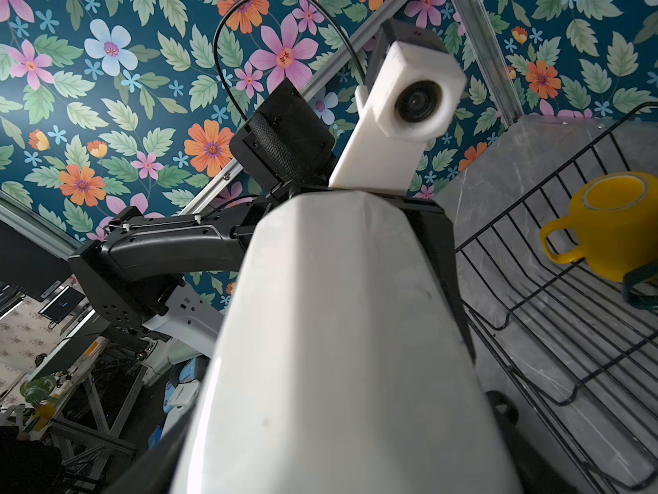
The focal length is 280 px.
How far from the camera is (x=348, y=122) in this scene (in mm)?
679

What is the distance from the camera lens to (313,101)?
2.131 feet

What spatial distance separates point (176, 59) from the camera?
57.4 centimetres

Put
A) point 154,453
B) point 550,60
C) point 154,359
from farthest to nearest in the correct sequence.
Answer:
point 154,359 → point 550,60 → point 154,453

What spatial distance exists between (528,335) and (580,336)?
0.182 feet

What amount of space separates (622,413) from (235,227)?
0.43 metres

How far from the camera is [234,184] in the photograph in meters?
0.69

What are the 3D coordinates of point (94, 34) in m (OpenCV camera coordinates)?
(-0.454, -0.385, 0.541)

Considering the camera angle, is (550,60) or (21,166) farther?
(21,166)

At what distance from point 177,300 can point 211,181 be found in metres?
0.36

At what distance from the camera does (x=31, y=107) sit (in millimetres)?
572

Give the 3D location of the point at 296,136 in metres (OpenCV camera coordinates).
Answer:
(-0.024, -0.080, 0.210)

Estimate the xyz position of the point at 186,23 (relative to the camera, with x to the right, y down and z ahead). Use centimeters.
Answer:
(-28.5, -42.1, 55.3)

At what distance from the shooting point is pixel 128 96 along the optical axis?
1.928 ft

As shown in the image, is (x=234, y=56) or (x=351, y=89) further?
(x=351, y=89)

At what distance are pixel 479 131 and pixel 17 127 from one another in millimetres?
1064

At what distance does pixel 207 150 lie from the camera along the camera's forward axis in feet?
2.15

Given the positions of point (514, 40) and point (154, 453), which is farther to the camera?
point (514, 40)

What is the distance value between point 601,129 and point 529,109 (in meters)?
0.22

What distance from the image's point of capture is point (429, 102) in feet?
0.41

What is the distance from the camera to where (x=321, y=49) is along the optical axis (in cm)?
60.5

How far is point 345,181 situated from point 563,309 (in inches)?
14.85

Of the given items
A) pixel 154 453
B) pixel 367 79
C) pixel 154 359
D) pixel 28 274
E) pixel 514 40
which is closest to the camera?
pixel 154 453
